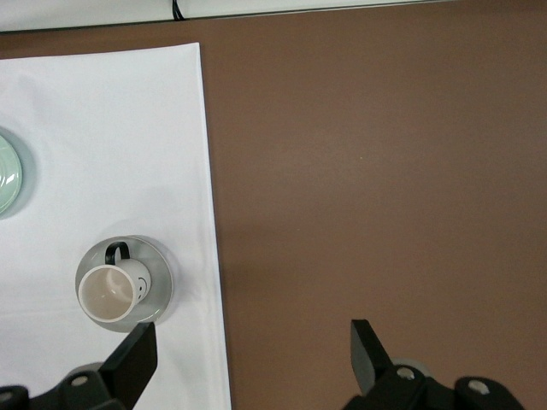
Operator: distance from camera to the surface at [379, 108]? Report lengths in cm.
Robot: 60.9
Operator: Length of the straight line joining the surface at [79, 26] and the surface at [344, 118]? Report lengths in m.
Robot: 0.522
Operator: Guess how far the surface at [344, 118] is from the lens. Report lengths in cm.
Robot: 61.1
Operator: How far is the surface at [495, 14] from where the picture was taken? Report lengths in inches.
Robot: 23.5
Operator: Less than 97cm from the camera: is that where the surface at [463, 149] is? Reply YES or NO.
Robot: YES
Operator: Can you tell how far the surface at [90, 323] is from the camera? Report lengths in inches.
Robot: 25.2
